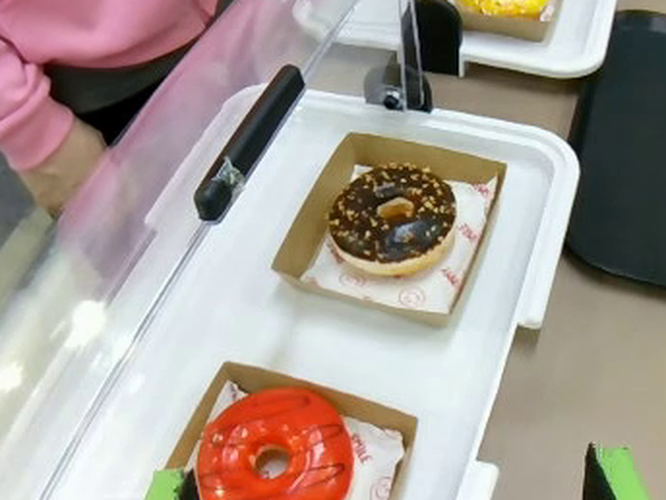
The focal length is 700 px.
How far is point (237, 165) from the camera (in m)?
0.289
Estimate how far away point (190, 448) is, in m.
0.415
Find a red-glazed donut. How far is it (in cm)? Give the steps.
Position in the image: (287, 423)
Opposite edges: (196, 465), (351, 465)
Size in the image = 351 - 196 = 155 px
Real size: about 9.1 cm
Depth = focal length * real size / size in the image = 700 * 9.1 / 155 = 41.1 cm
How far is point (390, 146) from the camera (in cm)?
53.5
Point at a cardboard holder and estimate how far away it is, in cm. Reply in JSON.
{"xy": [361, 148], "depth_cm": 54.3}
